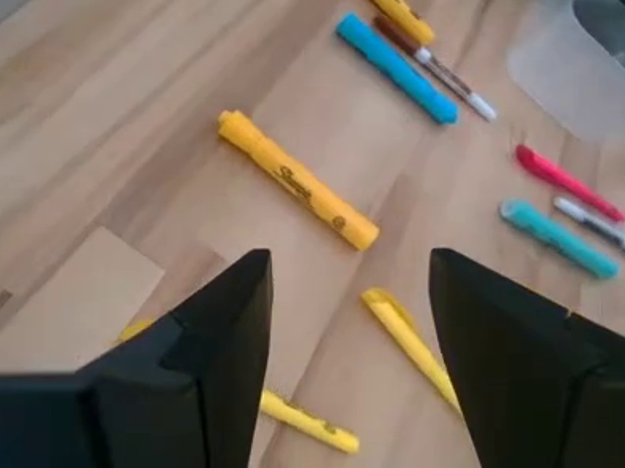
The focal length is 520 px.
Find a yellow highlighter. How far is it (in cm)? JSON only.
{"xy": [384, 303], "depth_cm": 31.2}
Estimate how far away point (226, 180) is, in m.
0.309
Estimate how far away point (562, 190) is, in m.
0.465
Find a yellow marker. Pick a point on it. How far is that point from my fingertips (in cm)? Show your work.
Where the fingertips would meet: pixel (355, 276), depth ≈ 11.0 cm
Yellow marker: pixel (237, 128), depth ≈ 31.1 cm
Forward = object depth - fingertip depth = 31.1 - 11.0 = 20.1 cm
Right of the fingertips ≈ -5.2 cm
Down from the fingertips ≈ -5.4 cm
Straight-line distance = sqrt(forward^2 + right^2 + down^2) = sqrt(20.1^2 + (-5.2)^2 + (-5.4)^2) = 21.5 cm
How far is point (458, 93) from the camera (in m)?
0.446
